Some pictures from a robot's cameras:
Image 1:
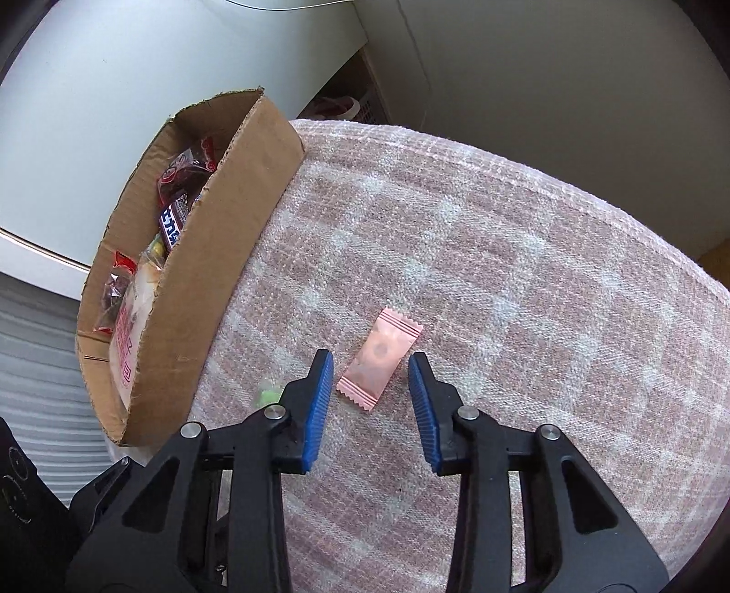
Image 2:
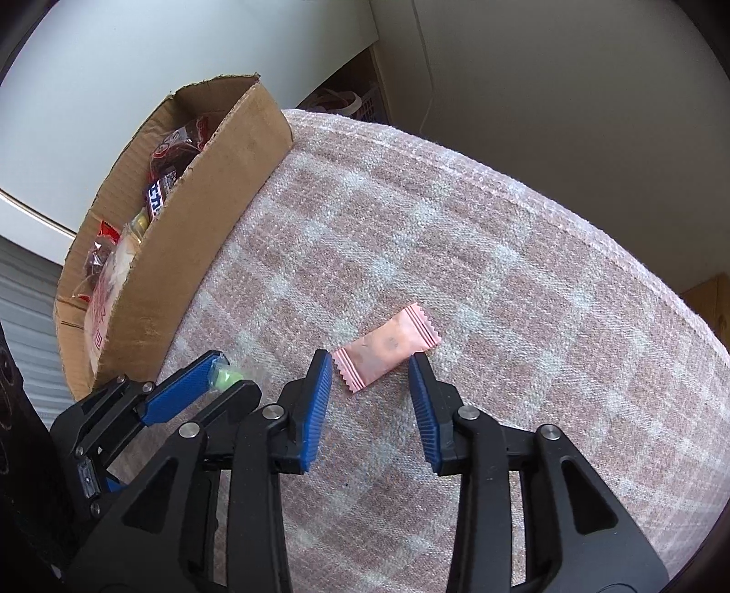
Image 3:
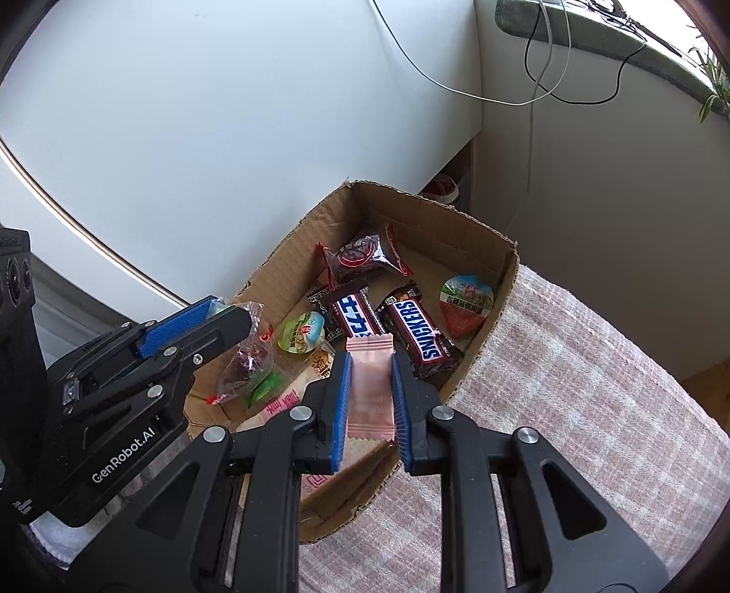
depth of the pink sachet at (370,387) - 11.8 cm.
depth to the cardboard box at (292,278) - 25.2 cm.
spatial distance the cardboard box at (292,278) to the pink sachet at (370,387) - 16.0 cm.
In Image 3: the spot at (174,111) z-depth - 14.5 cm.
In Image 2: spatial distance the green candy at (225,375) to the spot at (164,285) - 6.7 cm.
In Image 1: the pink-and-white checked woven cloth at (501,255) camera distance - 12.9 cm.
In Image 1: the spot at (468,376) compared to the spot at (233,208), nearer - The spot at (468,376).
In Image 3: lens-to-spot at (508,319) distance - 21.3 cm.
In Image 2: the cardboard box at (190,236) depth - 14.2 cm.
